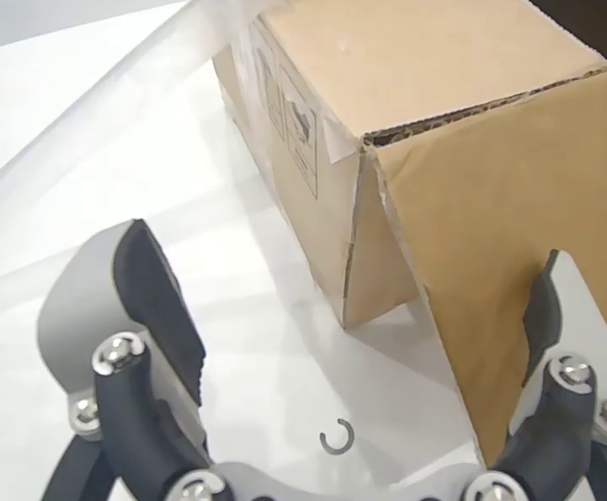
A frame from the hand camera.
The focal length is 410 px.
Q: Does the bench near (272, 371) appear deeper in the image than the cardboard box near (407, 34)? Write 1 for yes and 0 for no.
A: 1
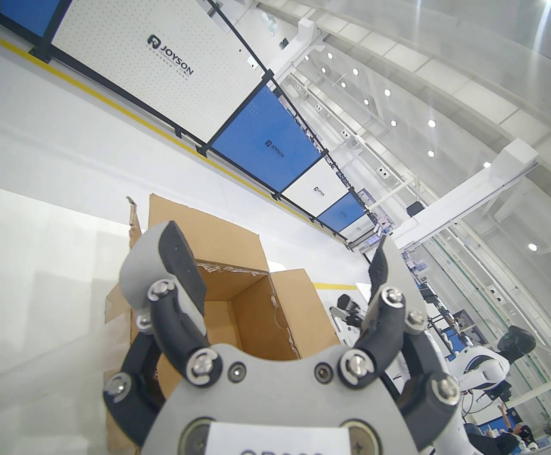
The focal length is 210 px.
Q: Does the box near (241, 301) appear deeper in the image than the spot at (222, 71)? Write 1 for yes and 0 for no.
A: 0
